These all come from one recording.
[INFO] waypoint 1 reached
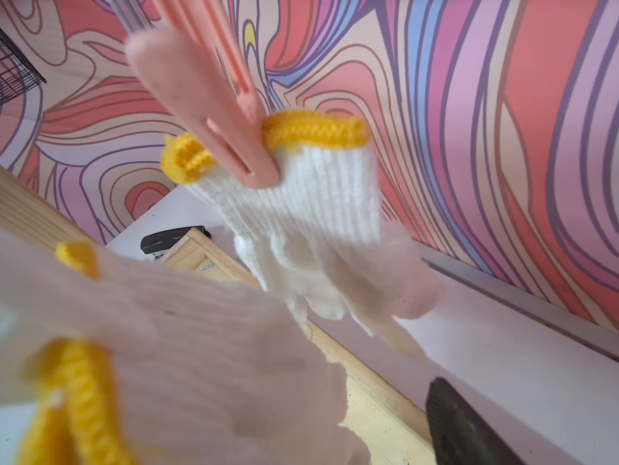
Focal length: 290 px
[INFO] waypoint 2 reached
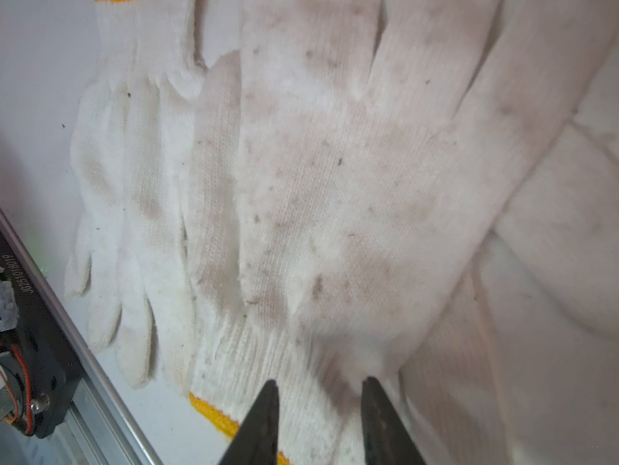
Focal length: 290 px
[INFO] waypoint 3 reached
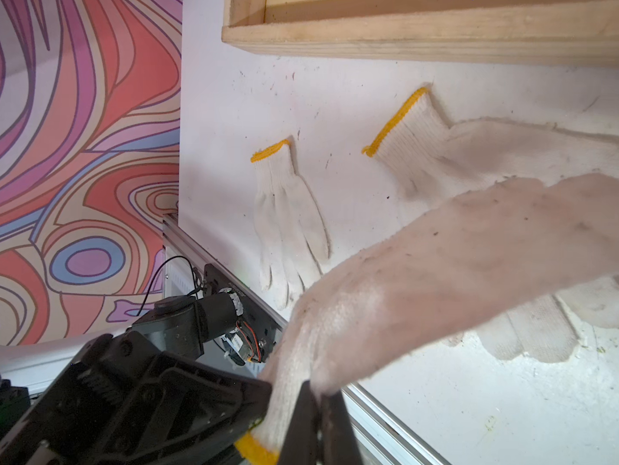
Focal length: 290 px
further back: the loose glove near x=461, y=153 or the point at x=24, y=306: The point at x=24, y=306
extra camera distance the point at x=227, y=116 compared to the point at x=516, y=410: 0.23 metres
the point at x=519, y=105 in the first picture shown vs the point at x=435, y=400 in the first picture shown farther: The point at x=519, y=105 in the first picture shown
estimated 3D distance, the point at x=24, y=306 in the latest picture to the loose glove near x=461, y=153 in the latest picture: 0.75 metres
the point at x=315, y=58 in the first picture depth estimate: 0.34 metres
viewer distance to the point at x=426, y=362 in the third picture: 0.27 metres
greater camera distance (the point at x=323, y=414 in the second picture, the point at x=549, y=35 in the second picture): The point at x=323, y=414 in the second picture
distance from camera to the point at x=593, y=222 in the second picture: 0.08 metres
